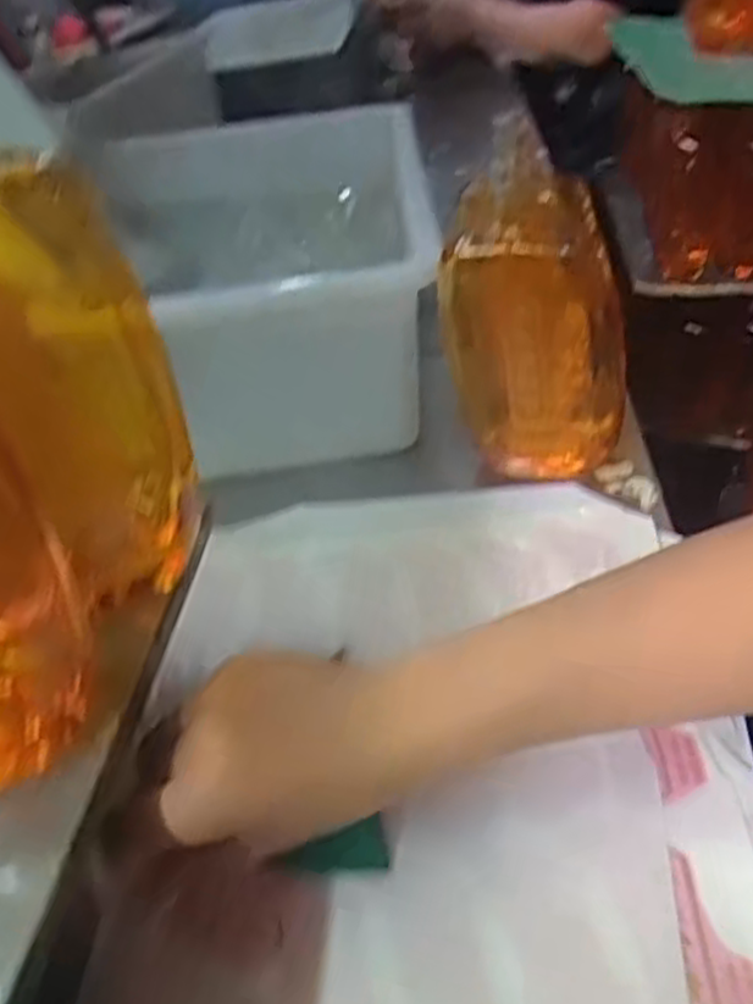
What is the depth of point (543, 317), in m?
0.56
